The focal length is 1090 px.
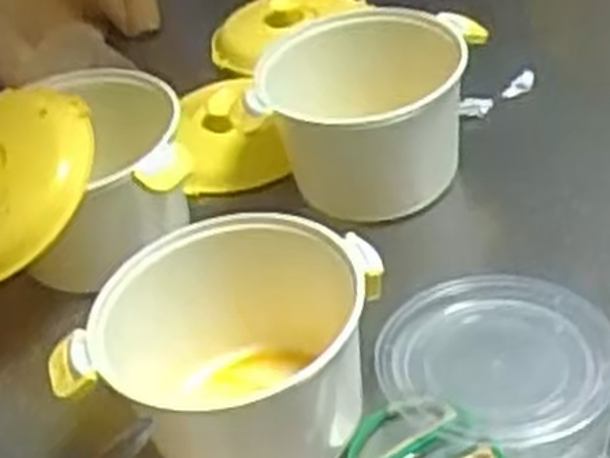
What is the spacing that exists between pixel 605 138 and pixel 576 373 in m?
0.293

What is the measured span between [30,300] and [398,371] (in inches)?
12.88

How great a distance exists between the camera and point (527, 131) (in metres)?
0.996

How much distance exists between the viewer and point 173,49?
1.269m

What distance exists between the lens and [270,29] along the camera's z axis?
1.201 metres

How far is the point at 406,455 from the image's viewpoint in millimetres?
712

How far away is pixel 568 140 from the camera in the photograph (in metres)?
0.960

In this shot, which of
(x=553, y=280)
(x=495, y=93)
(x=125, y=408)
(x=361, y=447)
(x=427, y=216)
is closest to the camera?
(x=125, y=408)

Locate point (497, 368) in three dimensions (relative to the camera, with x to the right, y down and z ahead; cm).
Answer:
(13.5, 9.8, 75.7)

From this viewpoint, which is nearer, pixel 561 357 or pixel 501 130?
pixel 561 357

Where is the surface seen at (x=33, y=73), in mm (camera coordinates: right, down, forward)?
(-247, -143, 1031)

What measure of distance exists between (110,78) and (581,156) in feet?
1.376

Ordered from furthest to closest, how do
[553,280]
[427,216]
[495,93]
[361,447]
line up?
[495,93] > [427,216] > [553,280] > [361,447]

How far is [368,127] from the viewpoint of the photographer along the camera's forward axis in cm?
84.6

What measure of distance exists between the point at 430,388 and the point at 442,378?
0.55 inches

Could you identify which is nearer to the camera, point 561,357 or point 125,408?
point 125,408

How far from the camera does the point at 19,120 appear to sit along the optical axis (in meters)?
0.866

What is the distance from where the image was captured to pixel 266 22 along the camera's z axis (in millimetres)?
1199

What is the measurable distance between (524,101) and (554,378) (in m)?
0.365

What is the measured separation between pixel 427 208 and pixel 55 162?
30.2 cm

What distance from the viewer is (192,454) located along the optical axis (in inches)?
26.88

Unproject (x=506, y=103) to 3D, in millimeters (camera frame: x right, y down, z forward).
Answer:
(193, -120, 1029)

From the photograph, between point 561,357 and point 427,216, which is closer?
point 561,357
